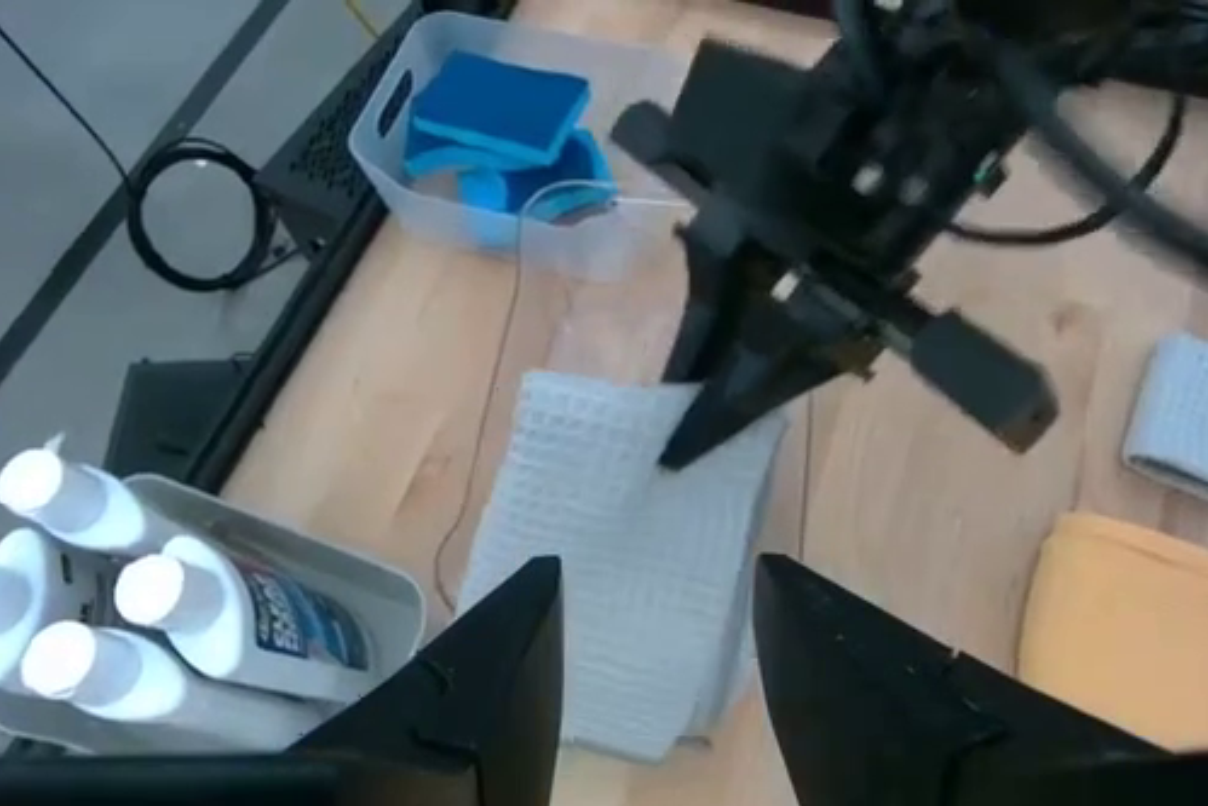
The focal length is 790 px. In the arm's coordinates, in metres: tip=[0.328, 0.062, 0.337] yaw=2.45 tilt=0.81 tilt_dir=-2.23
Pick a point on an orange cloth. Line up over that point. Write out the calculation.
Orange cloth: at (1189, 645)
Going straight down, the gripper lands at: (627, 762)
Offset right in the picture ≈ 0.287 m
Offset up in the picture ≈ 0.050 m
Picture right, in the arm's axes = (cos(yaw), sin(yaw)) = (cos(2.45), sin(2.45)) = (-0.770, 0.638)
Picture up, in the arm's axes = (-sin(yaw), cos(yaw)) = (-0.638, -0.770)
Move = offset right * picture right + offset up * picture up = 0.287 * (-0.770, 0.638) + 0.050 * (-0.638, -0.770) = (-0.253, 0.145) m
Target = tip + move = (0.328, 0.062) + (-0.253, 0.145) = (0.075, 0.207) m
Length of the move = sqrt((-0.253)^2 + 0.145^2) = 0.292 m
Lined up to begin with (within 0.02 m)? 0.292 >= 0.02, so no
